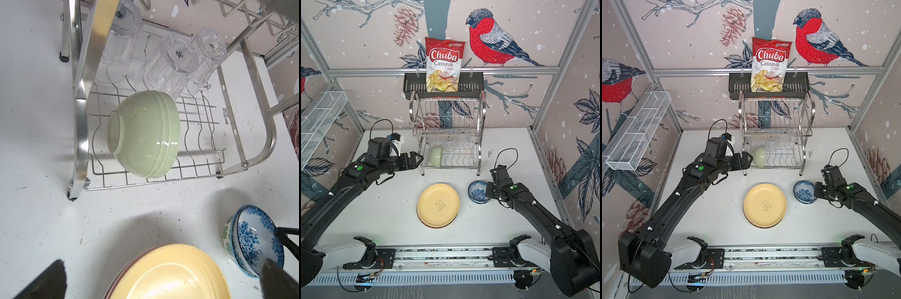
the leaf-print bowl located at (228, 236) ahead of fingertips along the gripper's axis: 20.5 centimeters.
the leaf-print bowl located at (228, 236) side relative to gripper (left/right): Right.
